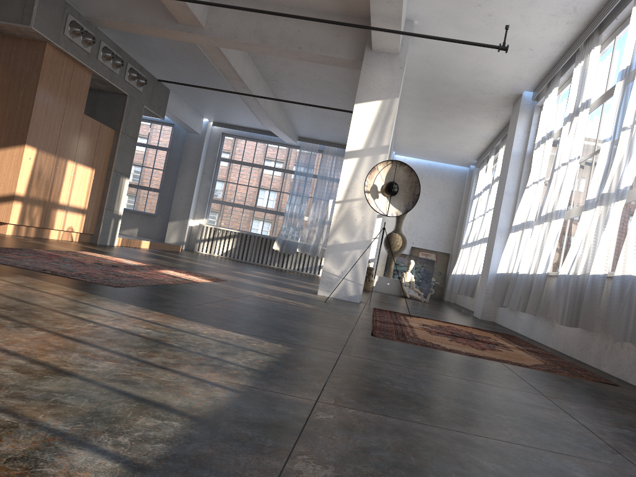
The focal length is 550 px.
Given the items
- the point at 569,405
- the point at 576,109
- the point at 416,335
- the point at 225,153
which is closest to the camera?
the point at 569,405

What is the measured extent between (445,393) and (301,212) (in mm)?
14104

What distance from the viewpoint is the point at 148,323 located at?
9.15 feet

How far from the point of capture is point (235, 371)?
6.93 ft

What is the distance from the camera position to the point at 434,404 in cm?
220

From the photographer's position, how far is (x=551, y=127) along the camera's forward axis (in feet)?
26.4

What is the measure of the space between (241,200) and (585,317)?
13175 millimetres

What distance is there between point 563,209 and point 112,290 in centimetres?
502

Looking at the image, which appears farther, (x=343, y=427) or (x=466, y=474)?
(x=343, y=427)

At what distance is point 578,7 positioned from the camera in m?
6.47

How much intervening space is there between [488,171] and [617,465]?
1173 cm

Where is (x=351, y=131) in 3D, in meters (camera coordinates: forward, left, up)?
(7.61, -0.14, 1.64)

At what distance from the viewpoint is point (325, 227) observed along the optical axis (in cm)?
1604

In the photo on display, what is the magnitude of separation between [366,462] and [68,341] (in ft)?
4.23

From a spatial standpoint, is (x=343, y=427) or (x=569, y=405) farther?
(x=569, y=405)

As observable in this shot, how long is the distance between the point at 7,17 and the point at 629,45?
746 cm

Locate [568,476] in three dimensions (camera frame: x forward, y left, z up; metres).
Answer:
(1.60, -0.66, -0.66)

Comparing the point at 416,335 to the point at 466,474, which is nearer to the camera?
the point at 466,474

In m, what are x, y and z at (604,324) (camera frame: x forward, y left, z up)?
(4.32, -2.07, -0.58)

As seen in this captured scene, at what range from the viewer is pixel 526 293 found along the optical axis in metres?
6.80

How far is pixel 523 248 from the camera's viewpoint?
26.0 ft

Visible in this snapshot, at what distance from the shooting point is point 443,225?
1632 cm

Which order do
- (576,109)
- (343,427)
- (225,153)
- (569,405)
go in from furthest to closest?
(225,153) > (576,109) > (569,405) > (343,427)
